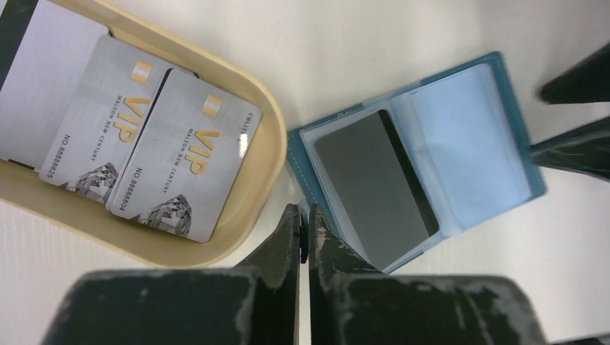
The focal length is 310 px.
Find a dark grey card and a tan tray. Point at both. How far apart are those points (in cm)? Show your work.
Dark grey card: at (361, 151), depth ≈ 18.8 cm
Tan tray: at (79, 215), depth ≈ 15.3 cm
Offset in the image plane ≈ 14.9 cm
Depth offset = 18.8 − 15.3 = 3.5 cm
Total distance = √(offset in the image plane² + depth offset²) = √(14.9² + 3.5²) = 15.3 cm
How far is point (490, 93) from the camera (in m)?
0.201
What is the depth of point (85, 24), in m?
0.166
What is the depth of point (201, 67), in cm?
17.0
